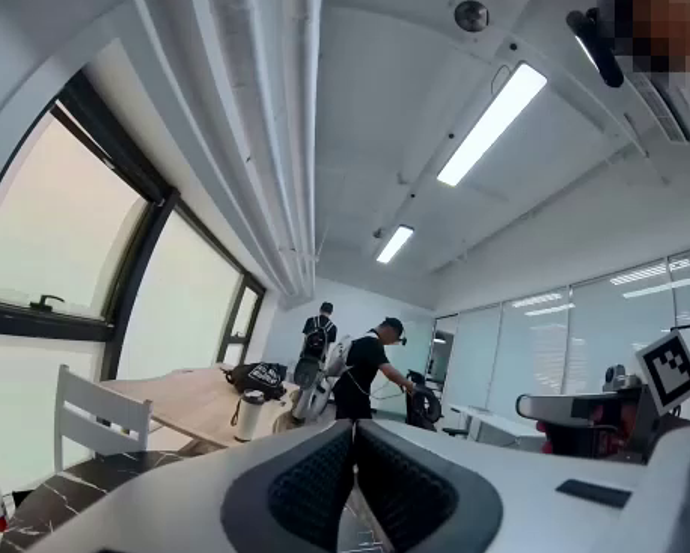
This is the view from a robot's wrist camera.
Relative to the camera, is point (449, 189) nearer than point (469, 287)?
Yes.

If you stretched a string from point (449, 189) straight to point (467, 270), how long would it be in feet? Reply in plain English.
The Euclidean distance from point (449, 189) to point (467, 270) measures 6.1 feet.

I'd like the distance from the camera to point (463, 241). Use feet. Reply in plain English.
Relative to the camera, point (463, 241) sits at a depth of 12.2 feet.

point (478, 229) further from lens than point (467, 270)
No.

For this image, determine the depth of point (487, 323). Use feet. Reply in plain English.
The estimated depth of point (487, 323) from the camera is 10.1 feet.

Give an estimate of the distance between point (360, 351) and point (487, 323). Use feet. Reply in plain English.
The actual distance between point (360, 351) and point (487, 323) is close to 7.7 feet.

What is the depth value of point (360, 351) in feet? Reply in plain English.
Along the camera's viewing axis, point (360, 351) is 6.3 feet out.

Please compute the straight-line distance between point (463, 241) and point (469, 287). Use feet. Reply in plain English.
From point (463, 241) to point (469, 287) it is 2.7 feet.

